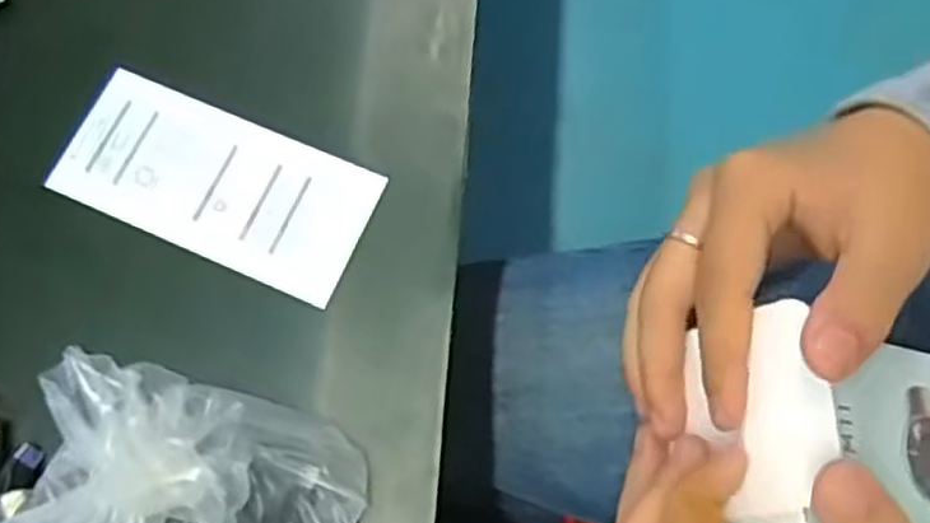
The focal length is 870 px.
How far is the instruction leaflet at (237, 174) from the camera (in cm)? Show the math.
Edges: (81, 124), (357, 246)
True size ≈ 11.6 cm
Size in the image = √((357 - 81)² + (246 - 124)²) = 302 px
Distance = focal length · true size / size in the image = 870 · 11.6 / 302 = 33.4 cm
